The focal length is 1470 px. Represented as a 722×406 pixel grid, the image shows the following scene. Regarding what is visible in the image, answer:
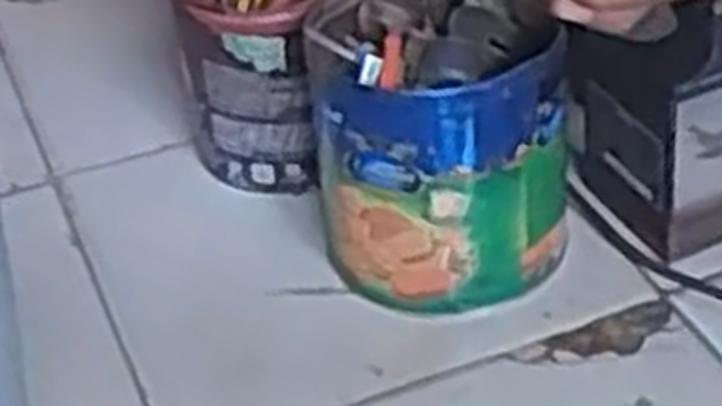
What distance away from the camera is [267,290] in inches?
35.42

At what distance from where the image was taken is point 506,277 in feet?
2.784

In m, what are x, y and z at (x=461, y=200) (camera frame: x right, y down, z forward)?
(0.056, -0.002, 0.813)

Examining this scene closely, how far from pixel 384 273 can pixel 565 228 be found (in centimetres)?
12.6

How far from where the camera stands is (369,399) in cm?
81.3

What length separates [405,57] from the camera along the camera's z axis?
834 mm

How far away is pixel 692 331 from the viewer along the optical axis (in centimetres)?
83.2

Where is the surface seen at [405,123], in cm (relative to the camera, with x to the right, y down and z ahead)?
(2.4, -4.3, 78.5)

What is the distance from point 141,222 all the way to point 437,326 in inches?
8.93

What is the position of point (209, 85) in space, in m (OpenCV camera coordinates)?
(-0.095, -0.074, 0.935)

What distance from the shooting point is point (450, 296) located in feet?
2.792

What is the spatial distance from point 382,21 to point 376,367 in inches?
7.88

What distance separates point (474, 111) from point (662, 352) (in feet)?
0.571

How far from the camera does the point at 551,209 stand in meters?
0.853

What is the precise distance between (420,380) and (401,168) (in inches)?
4.67

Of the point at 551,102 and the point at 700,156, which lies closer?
the point at 551,102

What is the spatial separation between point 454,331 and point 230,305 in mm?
138

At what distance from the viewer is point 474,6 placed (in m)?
0.869

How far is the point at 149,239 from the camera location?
3.146 feet

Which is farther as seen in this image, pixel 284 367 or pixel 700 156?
pixel 700 156
